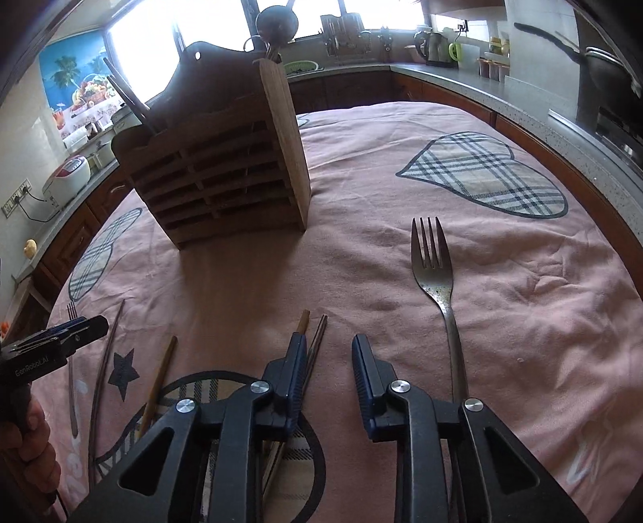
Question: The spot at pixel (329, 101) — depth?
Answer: 108.8 cm

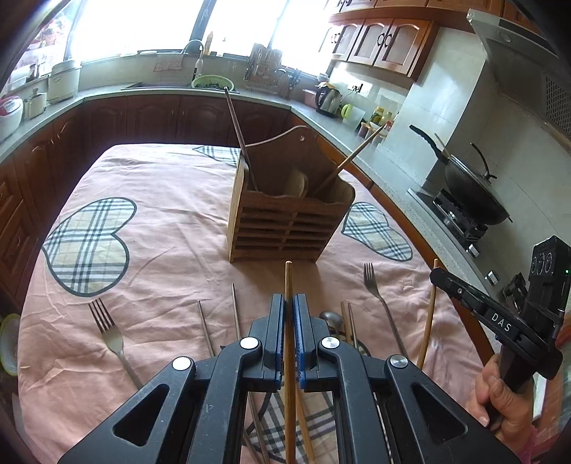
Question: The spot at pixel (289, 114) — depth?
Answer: 128.6 cm

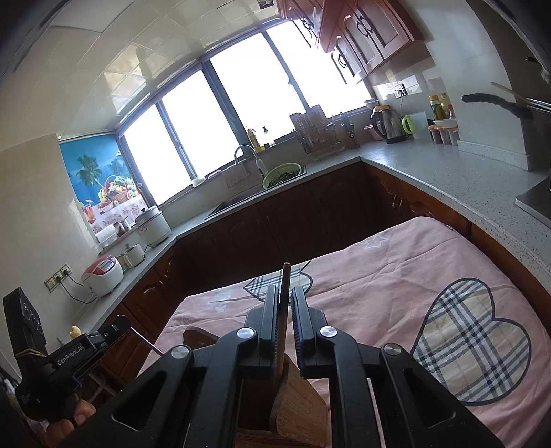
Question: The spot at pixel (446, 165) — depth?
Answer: 50.7 cm

